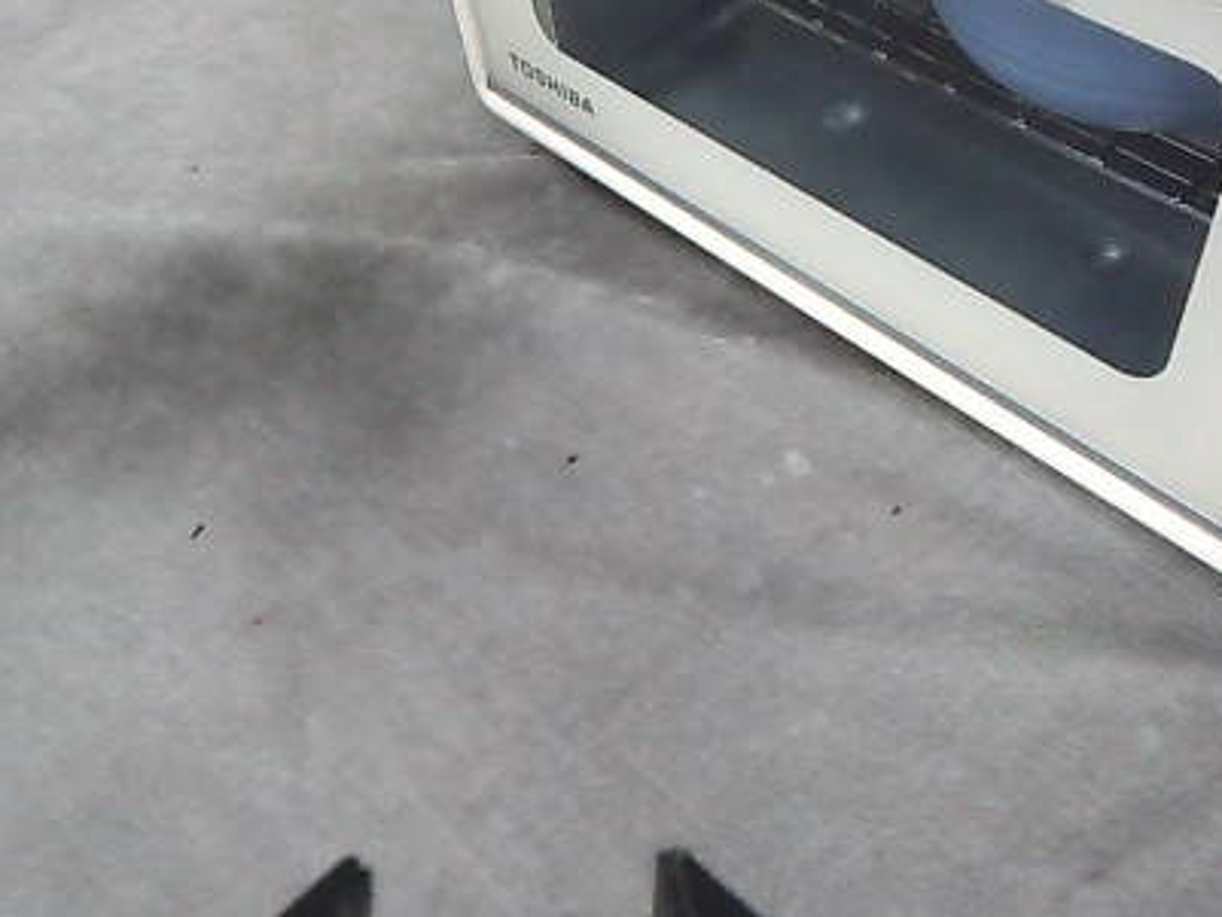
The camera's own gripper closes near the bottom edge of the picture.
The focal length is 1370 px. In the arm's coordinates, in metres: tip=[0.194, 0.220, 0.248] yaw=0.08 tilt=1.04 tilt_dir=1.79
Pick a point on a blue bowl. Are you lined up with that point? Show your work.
Blue bowl: at (1095, 74)
Where the gripper would land if lowered straight down: below the picture
Error right in the picture ≈ 0.104 m
Error up in the picture ≈ 0.199 m
Picture right, in the arm's axes = (cos(yaw), sin(yaw)) = (cos(0.08), sin(0.08)) = (0.997, 0.080)
Picture up, in the arm's axes = (-sin(yaw), cos(yaw)) = (-0.080, 0.997)
Move = error right × picture right + error up × picture up = 0.104 × (0.997, 0.080) + 0.199 × (-0.080, 0.997) = (0.088, 0.207) m
New position = tip + move = (0.194, 0.220) + (0.088, 0.207) = (0.282, 0.427) m
Distance to move = √(0.088² + 0.207²) = 0.225 m
Lined up (within 0.02 m)? 0.225 ≥ 0.02, so no
